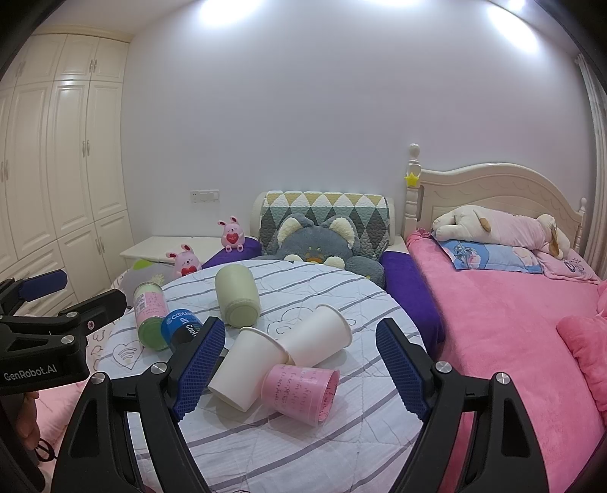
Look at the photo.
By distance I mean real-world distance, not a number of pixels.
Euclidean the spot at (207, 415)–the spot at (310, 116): 1.328 m.
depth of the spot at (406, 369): 0.078 m.
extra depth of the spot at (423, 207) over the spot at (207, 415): 0.928 m.
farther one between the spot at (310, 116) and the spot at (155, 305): The spot at (310, 116).
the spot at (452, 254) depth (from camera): 0.885 m.
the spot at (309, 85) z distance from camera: 1.029 m.
